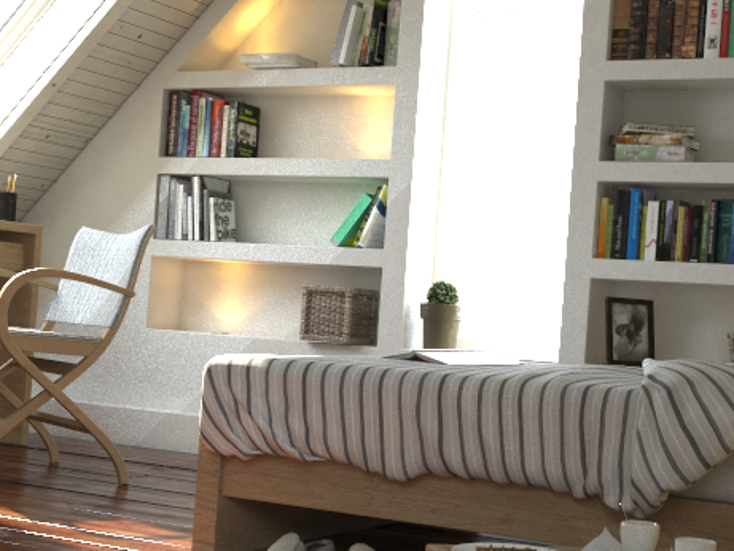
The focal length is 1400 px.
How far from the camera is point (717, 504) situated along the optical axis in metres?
2.53

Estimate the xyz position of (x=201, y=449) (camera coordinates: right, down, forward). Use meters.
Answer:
(-0.36, 0.39, 3.10)

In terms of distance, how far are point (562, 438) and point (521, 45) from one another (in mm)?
2811

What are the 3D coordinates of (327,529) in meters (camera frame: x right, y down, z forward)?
(-0.10, 0.63, 3.47)

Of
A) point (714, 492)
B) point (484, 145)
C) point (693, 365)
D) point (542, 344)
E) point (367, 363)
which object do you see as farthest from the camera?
point (484, 145)

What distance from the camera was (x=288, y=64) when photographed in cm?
523

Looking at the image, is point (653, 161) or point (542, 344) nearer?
point (653, 161)

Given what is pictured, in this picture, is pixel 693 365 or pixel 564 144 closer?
pixel 693 365

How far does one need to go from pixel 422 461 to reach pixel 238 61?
315cm

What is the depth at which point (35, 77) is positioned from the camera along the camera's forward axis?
205 inches

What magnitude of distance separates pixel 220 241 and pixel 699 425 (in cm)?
324

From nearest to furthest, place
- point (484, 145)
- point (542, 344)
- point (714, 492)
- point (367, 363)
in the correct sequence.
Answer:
point (714, 492), point (367, 363), point (542, 344), point (484, 145)

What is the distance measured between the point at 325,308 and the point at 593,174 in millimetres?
1100

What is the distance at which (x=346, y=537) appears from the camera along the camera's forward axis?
11.4 feet

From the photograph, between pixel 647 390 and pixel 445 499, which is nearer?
pixel 647 390

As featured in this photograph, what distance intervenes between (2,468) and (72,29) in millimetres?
1648

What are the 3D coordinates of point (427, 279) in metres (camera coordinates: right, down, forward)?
(0.22, 0.02, 5.09)

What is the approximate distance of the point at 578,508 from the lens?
8.75 feet

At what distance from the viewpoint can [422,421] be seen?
2762 millimetres

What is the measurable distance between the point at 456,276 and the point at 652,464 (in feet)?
8.97

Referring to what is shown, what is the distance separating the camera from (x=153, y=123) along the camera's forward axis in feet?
18.2

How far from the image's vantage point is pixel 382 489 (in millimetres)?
2884

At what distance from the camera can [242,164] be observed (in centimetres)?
533
